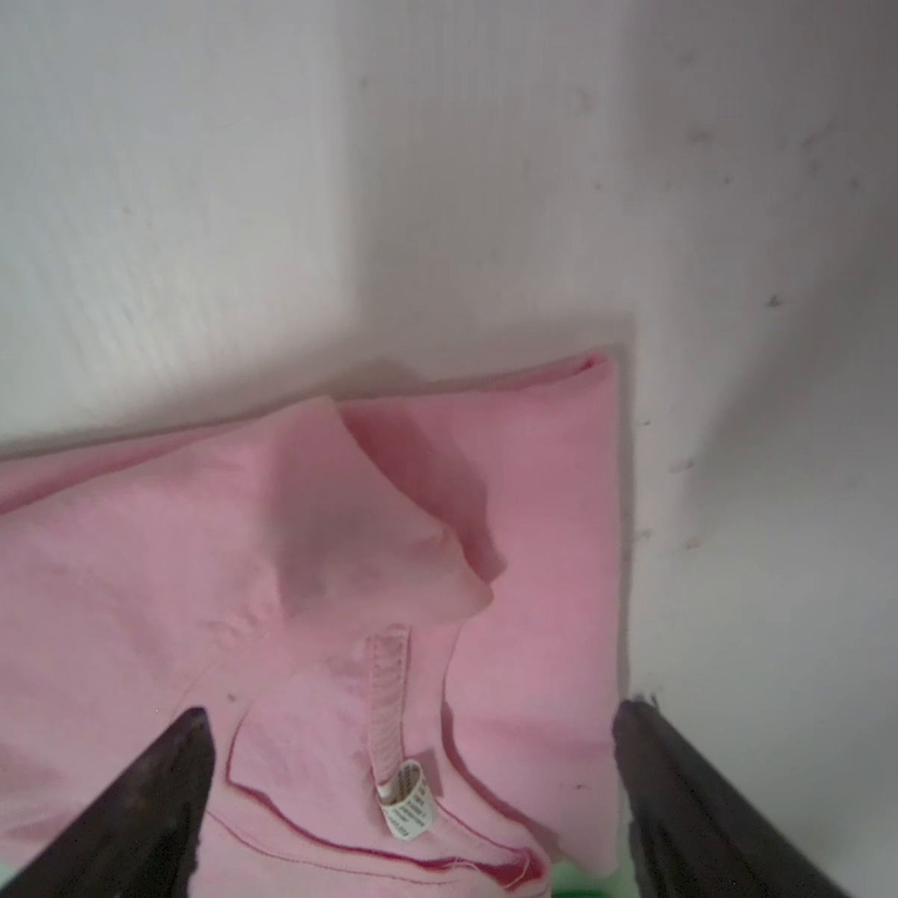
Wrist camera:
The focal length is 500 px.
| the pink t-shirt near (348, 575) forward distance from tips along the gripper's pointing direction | 2.3 centimetres |
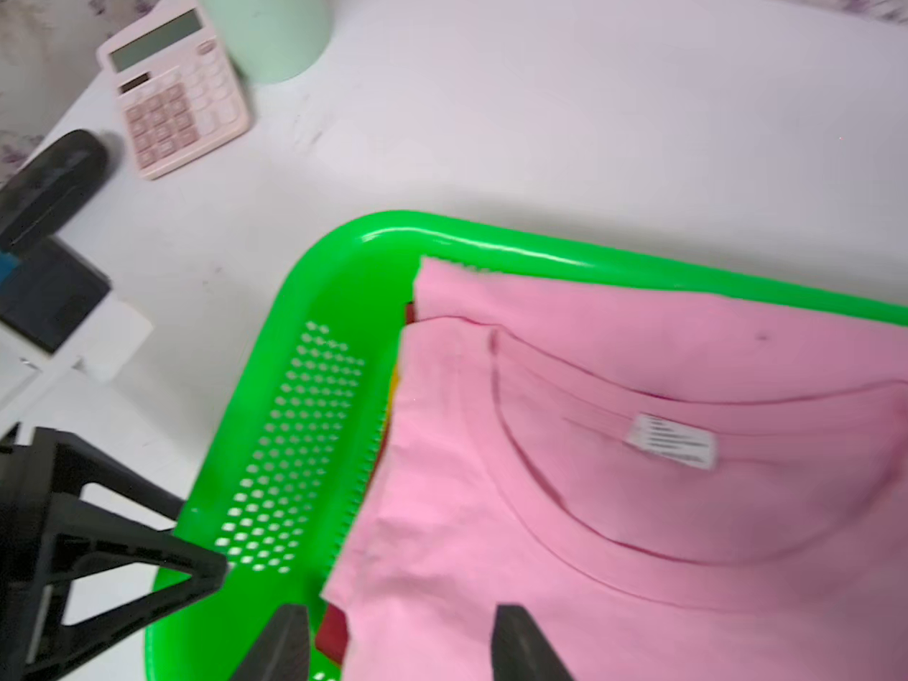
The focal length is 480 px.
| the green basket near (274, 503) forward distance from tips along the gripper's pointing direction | 14.4 centimetres |
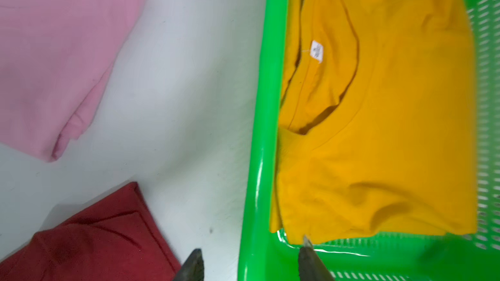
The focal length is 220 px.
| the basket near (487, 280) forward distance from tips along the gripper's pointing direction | 5.8 centimetres |
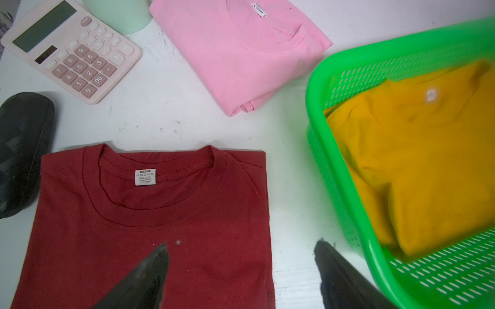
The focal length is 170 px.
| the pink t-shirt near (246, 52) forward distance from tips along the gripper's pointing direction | 26.6 centimetres |
